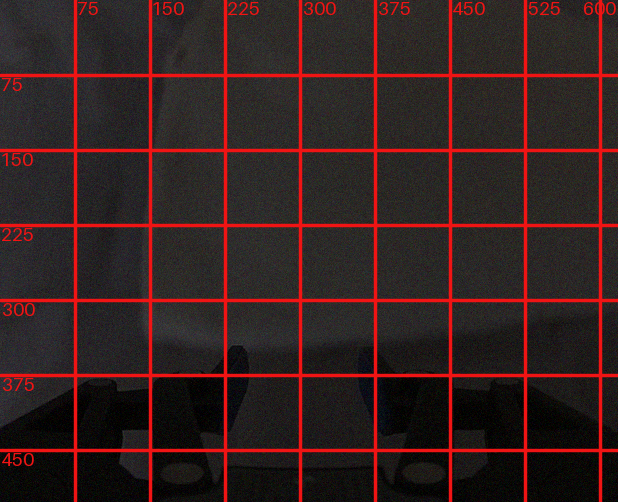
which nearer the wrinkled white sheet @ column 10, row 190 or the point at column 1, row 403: the point at column 1, row 403
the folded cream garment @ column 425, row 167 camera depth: 237 mm
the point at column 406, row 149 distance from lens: 242 mm
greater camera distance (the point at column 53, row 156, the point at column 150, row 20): the point at column 150, row 20
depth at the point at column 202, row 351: 197 mm
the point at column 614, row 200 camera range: 230 mm
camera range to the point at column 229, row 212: 225 mm
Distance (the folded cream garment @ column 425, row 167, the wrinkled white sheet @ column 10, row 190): 278 mm
